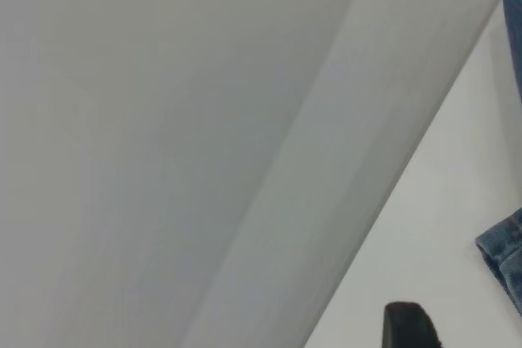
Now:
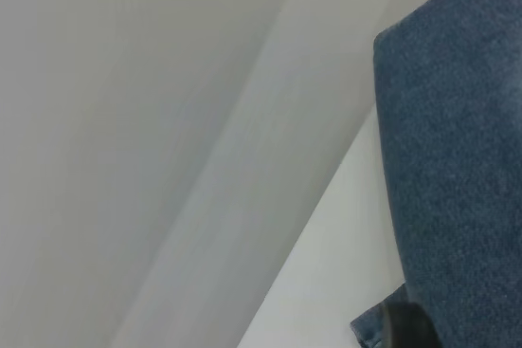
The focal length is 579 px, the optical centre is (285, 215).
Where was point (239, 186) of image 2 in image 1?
[345, 114]
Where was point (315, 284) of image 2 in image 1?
[433, 206]
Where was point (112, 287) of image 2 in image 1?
[219, 219]
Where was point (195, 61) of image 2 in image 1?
out of view
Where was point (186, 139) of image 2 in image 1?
[291, 67]
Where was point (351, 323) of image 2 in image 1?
[477, 239]
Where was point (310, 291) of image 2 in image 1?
[426, 213]
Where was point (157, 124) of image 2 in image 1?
[265, 50]
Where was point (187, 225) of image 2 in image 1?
[291, 156]
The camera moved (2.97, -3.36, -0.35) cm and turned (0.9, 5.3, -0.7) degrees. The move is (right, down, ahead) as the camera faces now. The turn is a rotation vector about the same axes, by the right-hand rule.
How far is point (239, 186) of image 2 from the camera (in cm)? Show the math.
Same point in image 1: (345, 114)
Lens distortion: small
Without the rotation = (345, 114) rotated by (-0.9, -5.3, 0.7) degrees = (292, 124)
Parallax in y = 124 - 186 = -62 px
Pixels from centre = 124 - 215 = -91 px
Depth = (focal length * move down - pixels from centre * move ahead) / parallax = (579 * (-3.36) - (-91) * (-0.35)) / (-62) = (-1945.44 - 31.85) / (-62) = -1977.29 / (-62) = 31.9 cm
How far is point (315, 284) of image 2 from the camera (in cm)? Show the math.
Same point in image 1: (433, 206)
Lens distortion: small
Without the rotation = (433, 206) rotated by (-0.9, -5.3, 0.7) degrees = (377, 217)
Parallax in y = 217 - 284 = -67 px
Pixels from centre = 217 - 215 = 2 px
Depth = (focal length * move down - pixels from centre * move ahead) / parallax = (579 * (-3.36) - 2 * (-0.35)) / (-67) = (-1945.44 - (-0.7)) / (-67) = -1944.74 / (-67) = 29.0 cm
